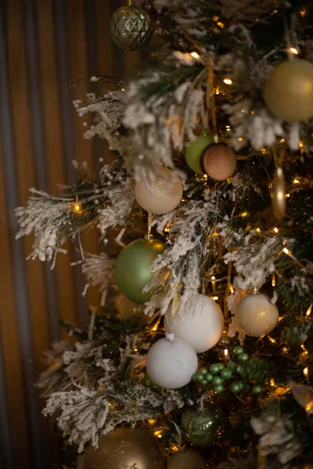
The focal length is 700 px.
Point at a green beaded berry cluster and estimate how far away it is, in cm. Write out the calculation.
Pixel: (226, 374)
Endpoints: (194, 374), (261, 386)
Size in the image = √((261 - 194)² + (386 - 374)²) = 68 px
True size ≈ 8.6 cm
Depth = focal length · true size / size in the image = 700 · 8.6 / 68 = 88.5 cm
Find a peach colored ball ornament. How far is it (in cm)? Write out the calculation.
Pixel: (160, 192)
Endpoints: (138, 203), (181, 181)
Size in the image = √((181 - 138)² + (203 - 181)²) = 48 px
True size ≈ 6.1 cm
Depth = focal length · true size / size in the image = 700 · 6.1 / 48 = 89.0 cm
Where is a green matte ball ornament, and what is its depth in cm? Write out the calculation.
Pixel: (137, 268)
Endpoints: (128, 298), (145, 239)
Size in the image = √((145 - 128)² + (298 - 239)²) = 61 px
True size ≈ 8.3 cm
Depth = focal length · true size / size in the image = 700 · 8.3 / 61 = 95.2 cm
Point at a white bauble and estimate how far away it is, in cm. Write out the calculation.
Pixel: (198, 324)
Endpoints: (167, 331), (223, 317)
Size in the image = √((223 - 167)² + (331 - 317)²) = 58 px
True size ≈ 7.4 cm
Depth = focal length · true size / size in the image = 700 · 7.4 / 58 = 89.3 cm
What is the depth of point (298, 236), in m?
0.888
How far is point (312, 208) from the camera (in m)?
0.885
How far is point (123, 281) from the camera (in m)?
0.961
